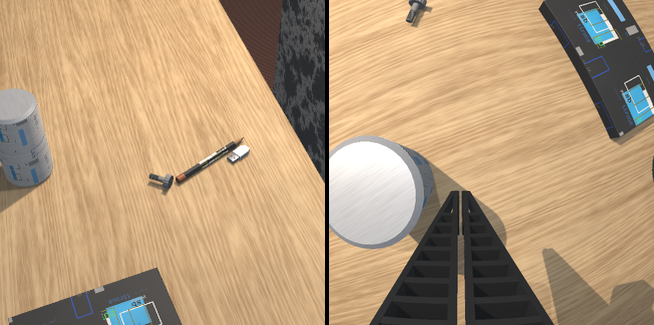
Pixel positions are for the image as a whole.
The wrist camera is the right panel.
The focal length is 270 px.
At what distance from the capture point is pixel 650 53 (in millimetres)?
284

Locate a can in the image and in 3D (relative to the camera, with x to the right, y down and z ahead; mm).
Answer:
[373, 191], at (-64, 16, 134)

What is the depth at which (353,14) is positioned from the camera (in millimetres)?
244

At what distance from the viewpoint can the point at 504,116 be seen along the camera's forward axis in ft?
0.89

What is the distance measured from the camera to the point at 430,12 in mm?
259

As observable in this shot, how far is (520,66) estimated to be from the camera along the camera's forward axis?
27.5 cm

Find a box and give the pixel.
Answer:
(610, 60)

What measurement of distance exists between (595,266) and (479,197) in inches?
6.65

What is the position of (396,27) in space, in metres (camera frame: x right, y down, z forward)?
(-0.100, -0.148, 0.253)

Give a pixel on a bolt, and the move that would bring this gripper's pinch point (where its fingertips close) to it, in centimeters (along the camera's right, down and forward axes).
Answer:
(415, 8), offset (-6.3, -17.9, 12.5)

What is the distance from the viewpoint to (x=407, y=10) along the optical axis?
25.5 centimetres

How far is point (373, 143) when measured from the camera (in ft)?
0.44

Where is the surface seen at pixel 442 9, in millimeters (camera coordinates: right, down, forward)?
(-50, -171, 261)

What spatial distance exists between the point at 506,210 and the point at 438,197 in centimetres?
7.1

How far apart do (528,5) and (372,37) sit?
183 mm

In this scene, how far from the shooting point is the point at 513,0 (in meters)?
0.28
